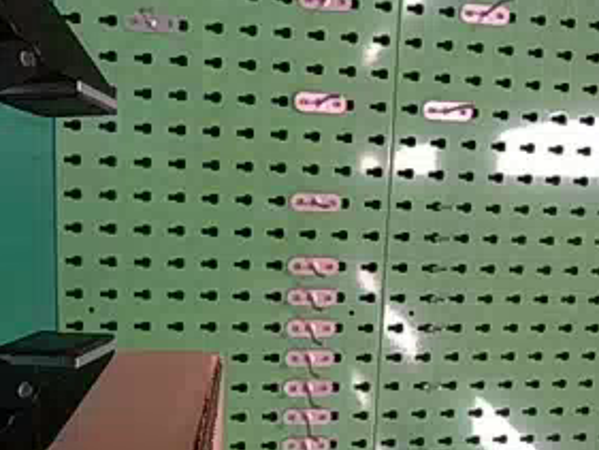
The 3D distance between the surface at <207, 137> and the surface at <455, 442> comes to 0.722 metres.
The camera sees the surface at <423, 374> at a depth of 0.843 metres.
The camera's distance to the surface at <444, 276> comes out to 0.822 metres.
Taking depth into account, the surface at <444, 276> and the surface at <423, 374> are 0.187 metres apart.
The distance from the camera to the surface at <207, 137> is 0.760 metres.
